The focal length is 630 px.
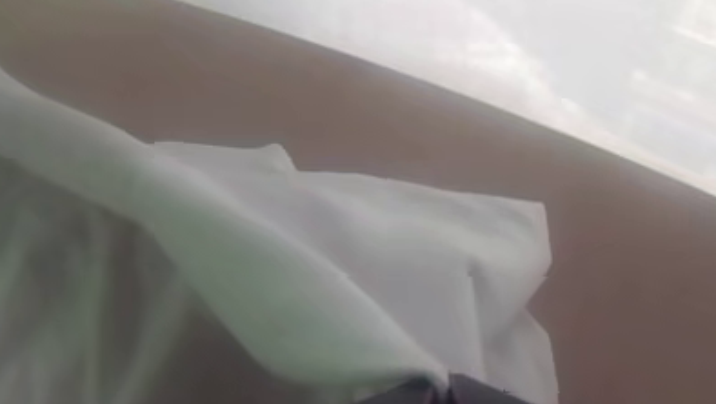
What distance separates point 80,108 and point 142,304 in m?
0.186

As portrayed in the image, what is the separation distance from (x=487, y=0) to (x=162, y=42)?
1.050ft

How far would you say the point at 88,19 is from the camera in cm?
48.9

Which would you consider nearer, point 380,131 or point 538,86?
point 380,131

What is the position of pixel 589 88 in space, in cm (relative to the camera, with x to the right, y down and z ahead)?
(22.8, -11.6, 58.7)

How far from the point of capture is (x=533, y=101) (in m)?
0.635

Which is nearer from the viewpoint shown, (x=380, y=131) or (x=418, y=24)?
(x=380, y=131)

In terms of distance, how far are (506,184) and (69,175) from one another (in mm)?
232

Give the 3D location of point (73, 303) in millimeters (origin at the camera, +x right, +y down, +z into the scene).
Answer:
(-147, 49, 293)

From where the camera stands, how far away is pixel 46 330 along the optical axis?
28.4cm

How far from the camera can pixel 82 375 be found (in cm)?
26.7

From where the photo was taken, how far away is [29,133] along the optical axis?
0.640ft

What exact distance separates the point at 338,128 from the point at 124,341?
6.94 inches

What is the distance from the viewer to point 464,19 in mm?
621

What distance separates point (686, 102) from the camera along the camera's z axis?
1.747ft

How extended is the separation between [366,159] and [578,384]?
172mm

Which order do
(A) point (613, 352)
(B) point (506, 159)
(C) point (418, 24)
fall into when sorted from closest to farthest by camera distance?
(A) point (613, 352) → (B) point (506, 159) → (C) point (418, 24)

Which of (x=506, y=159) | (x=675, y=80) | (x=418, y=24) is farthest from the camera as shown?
(x=418, y=24)

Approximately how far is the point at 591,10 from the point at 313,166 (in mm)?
340

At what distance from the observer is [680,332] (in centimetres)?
26.6

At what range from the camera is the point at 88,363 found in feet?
0.886

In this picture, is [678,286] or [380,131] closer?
[678,286]

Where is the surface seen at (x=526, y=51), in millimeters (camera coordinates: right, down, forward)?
(167, -153, 604)
